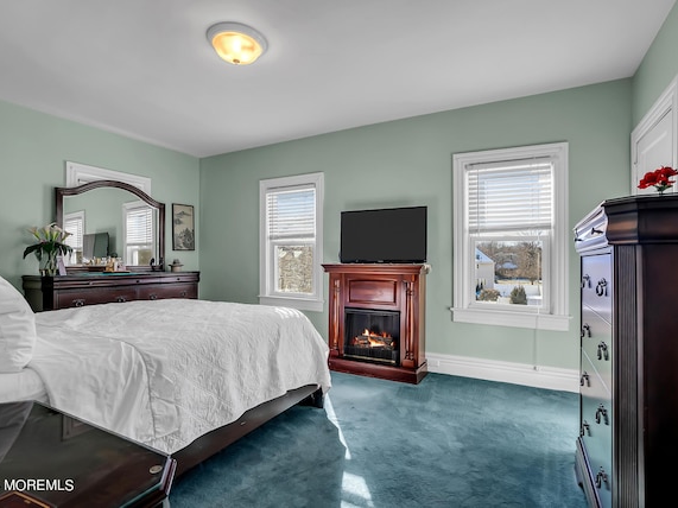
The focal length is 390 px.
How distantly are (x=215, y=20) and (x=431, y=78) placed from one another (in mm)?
1782

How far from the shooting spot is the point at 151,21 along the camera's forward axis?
2.50 m

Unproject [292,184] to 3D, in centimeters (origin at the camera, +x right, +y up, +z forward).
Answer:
(-59, 88, 496)

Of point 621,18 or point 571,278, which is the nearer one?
point 621,18

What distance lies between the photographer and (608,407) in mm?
1390

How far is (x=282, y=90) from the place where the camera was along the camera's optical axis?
353 centimetres

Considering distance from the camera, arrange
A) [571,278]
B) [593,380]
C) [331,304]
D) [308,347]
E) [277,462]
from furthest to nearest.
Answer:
[331,304] > [571,278] > [308,347] > [277,462] > [593,380]

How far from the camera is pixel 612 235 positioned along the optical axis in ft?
3.95

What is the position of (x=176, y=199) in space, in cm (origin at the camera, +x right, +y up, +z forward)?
(-225, 75, 541)

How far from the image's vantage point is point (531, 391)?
11.5 feet

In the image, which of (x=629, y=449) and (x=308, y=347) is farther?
(x=308, y=347)

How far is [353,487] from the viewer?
6.60ft

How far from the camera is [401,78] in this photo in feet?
10.9

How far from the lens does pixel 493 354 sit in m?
3.81

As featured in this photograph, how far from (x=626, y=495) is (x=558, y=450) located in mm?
1372

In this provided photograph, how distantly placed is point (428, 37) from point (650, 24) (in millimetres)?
1413

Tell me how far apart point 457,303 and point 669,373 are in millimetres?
2855

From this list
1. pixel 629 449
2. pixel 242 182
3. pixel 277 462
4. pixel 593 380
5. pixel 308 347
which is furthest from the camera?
pixel 242 182

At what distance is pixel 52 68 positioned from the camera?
3.07m

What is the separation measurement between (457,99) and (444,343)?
241 cm

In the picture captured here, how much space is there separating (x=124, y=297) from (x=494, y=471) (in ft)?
12.8

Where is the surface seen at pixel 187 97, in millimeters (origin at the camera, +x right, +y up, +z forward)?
(-1429, 1467, 3672)

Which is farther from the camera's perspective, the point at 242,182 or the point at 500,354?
the point at 242,182
